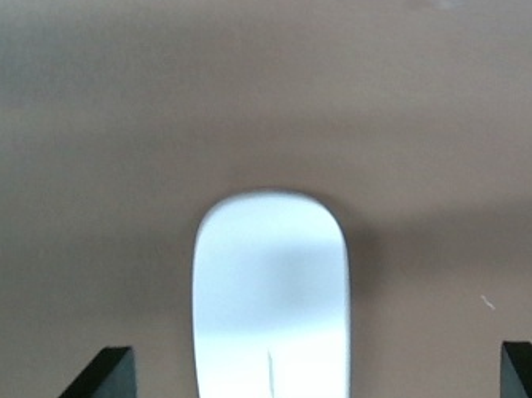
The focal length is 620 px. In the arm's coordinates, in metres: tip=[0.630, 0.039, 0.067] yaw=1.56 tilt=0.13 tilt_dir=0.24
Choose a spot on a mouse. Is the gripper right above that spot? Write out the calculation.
Mouse: at (273, 323)
Where the gripper would land: (326, 241)
Gap right in the picture ≈ -0.023 m
Gap up in the picture ≈ -0.034 m
Picture right, in the arm's axes = (cos(yaw), sin(yaw)) = (cos(1.56), sin(1.56)) = (0.011, 1.000)
Picture up, in the arm's axes = (-sin(yaw), cos(yaw)) = (-1.000, 0.011)
Move = gap right · picture right + gap up · picture up = -0.023 · (0.011, 1.000) + (-0.034) · (-1.000, 0.011) = (0.034, -0.023) m
New position = tip + move = (0.630, 0.039) + (0.034, -0.023) = (0.664, 0.016) m
Length of the move = √(0.034² + (-0.023)²) = 0.041 m
Lined up (within 0.02 m)? 0.041 ≥ 0.02, so no
